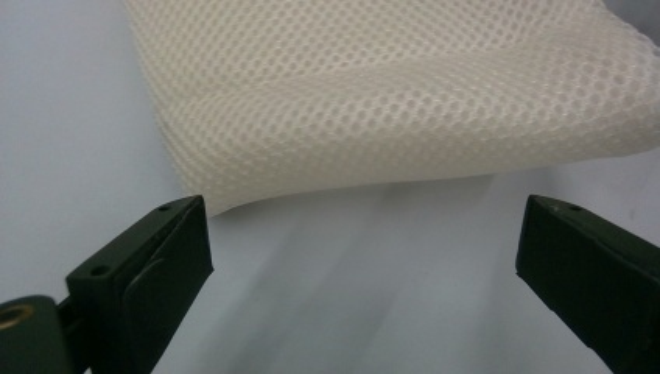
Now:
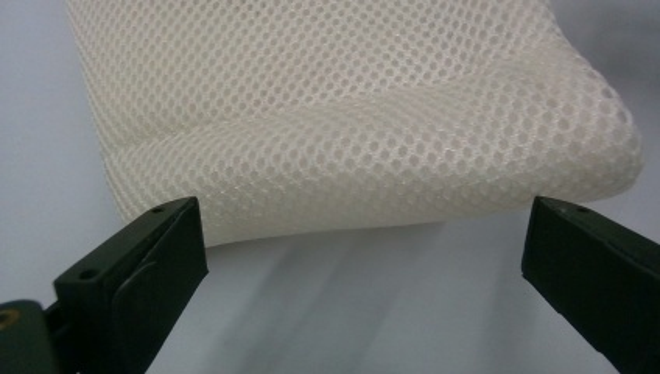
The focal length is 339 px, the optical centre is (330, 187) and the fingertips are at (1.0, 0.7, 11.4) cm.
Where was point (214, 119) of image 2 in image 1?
[251, 79]
